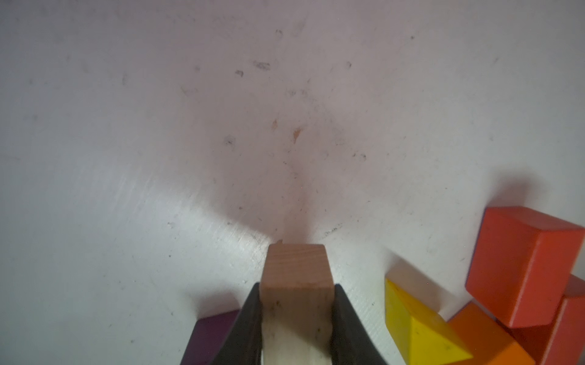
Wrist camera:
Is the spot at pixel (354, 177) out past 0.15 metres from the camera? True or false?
false
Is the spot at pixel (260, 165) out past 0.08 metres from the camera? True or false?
true
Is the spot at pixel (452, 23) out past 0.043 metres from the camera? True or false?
true
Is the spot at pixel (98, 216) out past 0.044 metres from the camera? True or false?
true
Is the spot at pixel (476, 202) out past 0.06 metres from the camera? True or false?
true
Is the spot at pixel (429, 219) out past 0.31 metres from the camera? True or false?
false
